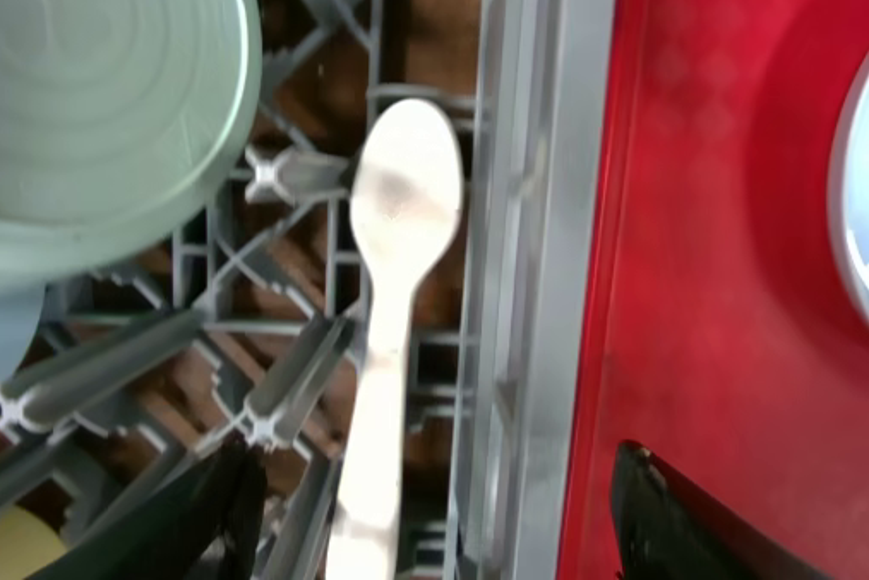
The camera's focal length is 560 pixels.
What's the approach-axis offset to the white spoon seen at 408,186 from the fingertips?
That'd be 3 inches.
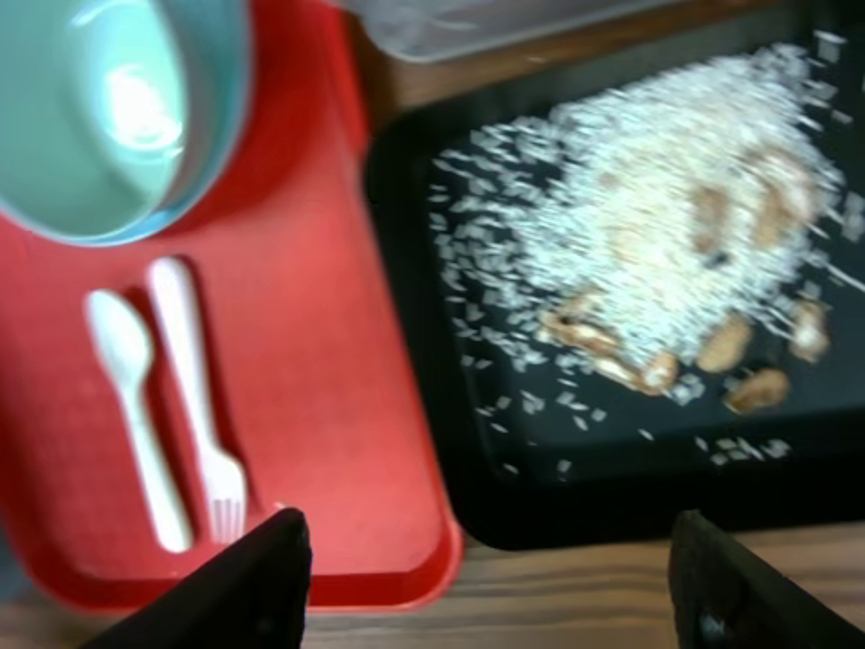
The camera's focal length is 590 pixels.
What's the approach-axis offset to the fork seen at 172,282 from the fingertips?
That'd be 8 inches.
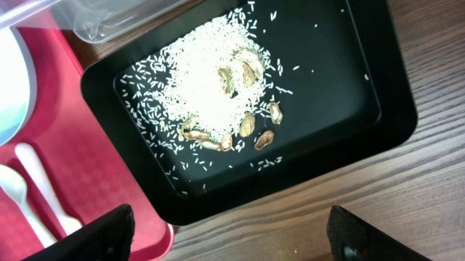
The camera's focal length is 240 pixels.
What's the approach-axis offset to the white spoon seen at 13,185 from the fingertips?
That'd be 6 inches.
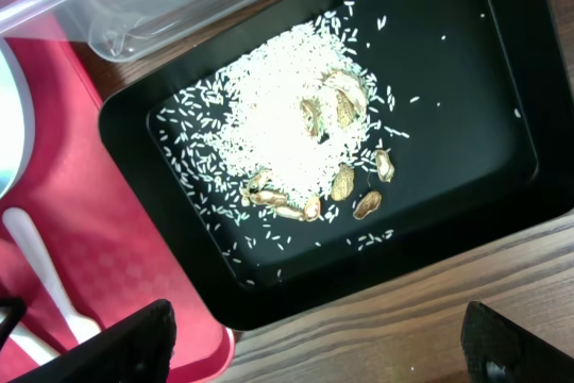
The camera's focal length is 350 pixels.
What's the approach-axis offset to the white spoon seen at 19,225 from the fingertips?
That'd be 7 inches.
